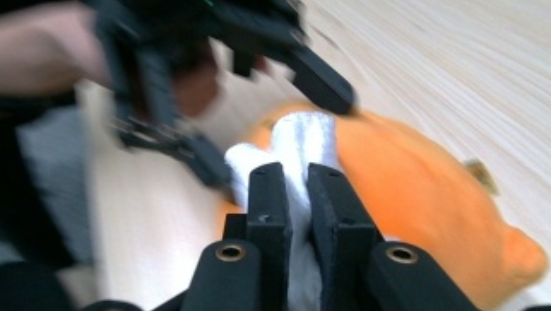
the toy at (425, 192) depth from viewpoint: 134mm
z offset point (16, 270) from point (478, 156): 67mm
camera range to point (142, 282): 238mm
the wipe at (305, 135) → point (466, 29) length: 320mm
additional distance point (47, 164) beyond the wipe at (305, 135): 1214mm
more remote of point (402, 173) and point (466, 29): Point (466, 29)
